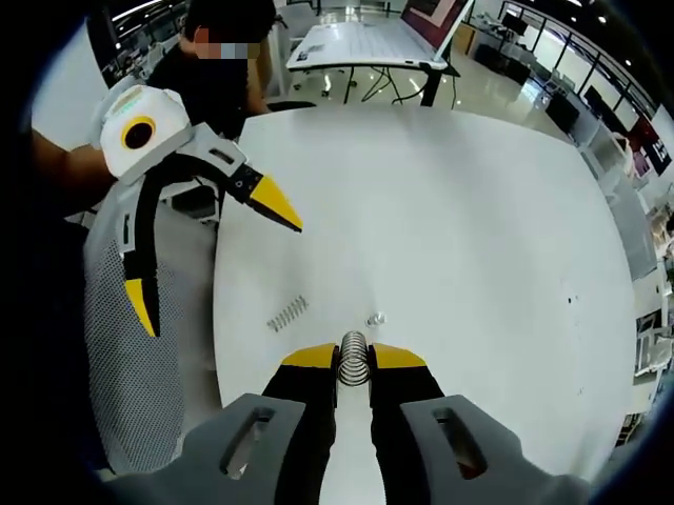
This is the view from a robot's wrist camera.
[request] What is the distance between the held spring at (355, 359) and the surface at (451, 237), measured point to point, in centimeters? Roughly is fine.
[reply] 24 cm.
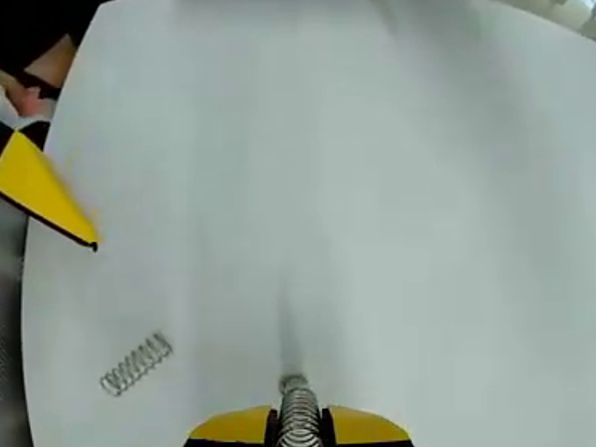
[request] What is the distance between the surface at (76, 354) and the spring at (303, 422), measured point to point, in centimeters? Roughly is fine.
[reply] 16 cm.
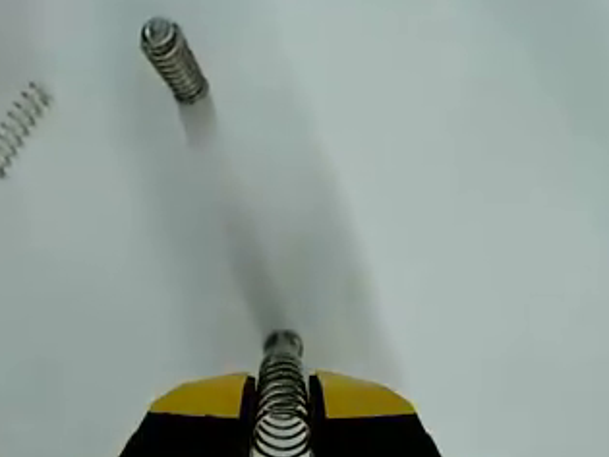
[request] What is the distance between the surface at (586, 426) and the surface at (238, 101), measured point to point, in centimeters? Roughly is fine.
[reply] 26 cm.
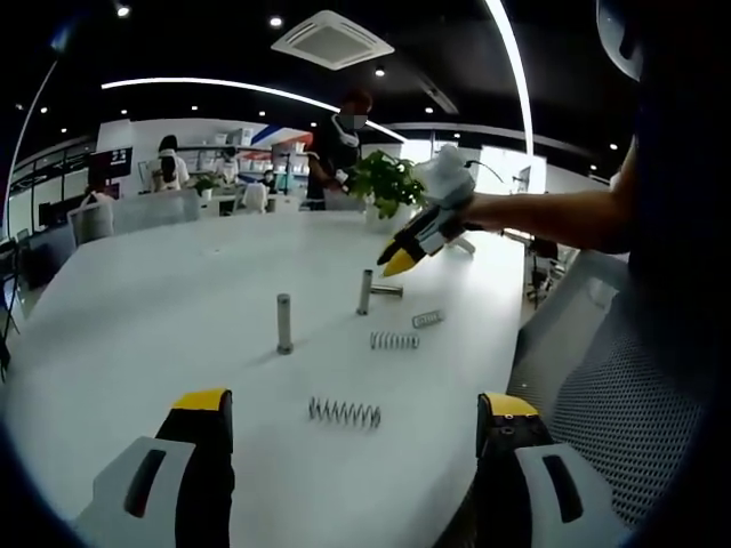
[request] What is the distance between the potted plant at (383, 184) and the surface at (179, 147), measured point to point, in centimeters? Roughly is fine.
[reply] 497 cm.
